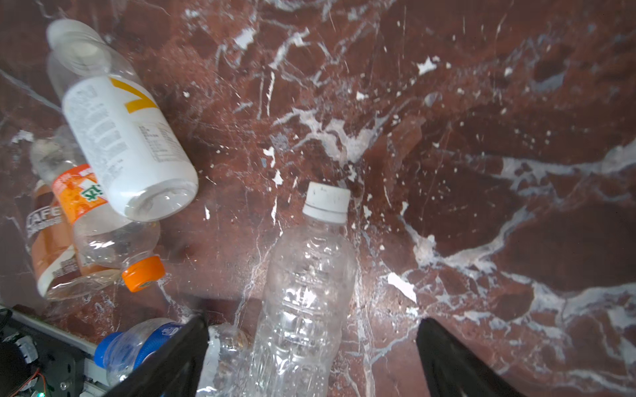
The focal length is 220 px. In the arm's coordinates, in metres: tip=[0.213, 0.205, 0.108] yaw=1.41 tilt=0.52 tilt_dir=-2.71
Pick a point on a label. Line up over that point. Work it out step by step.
Label: pixel (78, 191)
Going straight down, the gripper lands at: (330, 283)
Offset right in the picture ≈ -0.217 m
Offset up in the picture ≈ 0.054 m
Picture right, in the arm's axes = (cos(yaw), sin(yaw)) = (cos(1.41), sin(1.41)) = (0.160, 0.987)
Picture up, in the arm's axes = (-sin(yaw), cos(yaw)) = (-0.987, 0.160)
Move = offset right × picture right + offset up × picture up = -0.217 × (0.160, 0.987) + 0.054 × (-0.987, 0.160) = (-0.088, -0.206) m
Goal = tip + move = (0.213, 0.205) + (-0.088, -0.206) = (0.125, -0.001) m
Distance to move = √((-0.088)² + (-0.206)²) = 0.224 m
Lined up before the move (within 0.02 m)? 0.224 ≥ 0.02, so no
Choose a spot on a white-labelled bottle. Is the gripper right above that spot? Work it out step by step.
White-labelled bottle: pixel (140, 163)
Going straight down, the gripper lands at: (330, 283)
Offset right in the picture ≈ -0.142 m
Offset up in the picture ≈ 0.073 m
Picture right, in the arm's axes = (cos(yaw), sin(yaw)) = (cos(1.41), sin(1.41)) = (0.160, 0.987)
Picture up, in the arm's axes = (-sin(yaw), cos(yaw)) = (-0.987, 0.160)
Move = offset right × picture right + offset up × picture up = -0.142 × (0.160, 0.987) + 0.073 × (-0.987, 0.160) = (-0.095, -0.128) m
Goal = tip + move = (0.213, 0.205) + (-0.095, -0.128) = (0.118, 0.077) m
Distance to move = √((-0.095)² + (-0.128)²) = 0.159 m
Lined up (within 0.02 m)? 0.159 ≥ 0.02, so no
